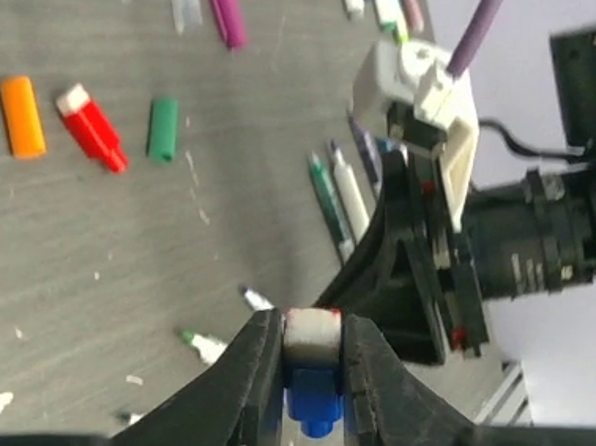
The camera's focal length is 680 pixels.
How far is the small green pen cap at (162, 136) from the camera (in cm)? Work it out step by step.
Actual span ≈ 3.2 cm
Opposite edges: (160, 161), (166, 98)
Span in the image = √((166 − 160)² + (161 − 98)²) = 63 px
Depth = focal length × actual span ÷ span in the image = 680 × 3.2 ÷ 63 = 34.5 cm
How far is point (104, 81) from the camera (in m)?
0.318
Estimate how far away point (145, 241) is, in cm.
32.6
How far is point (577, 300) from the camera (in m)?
0.691
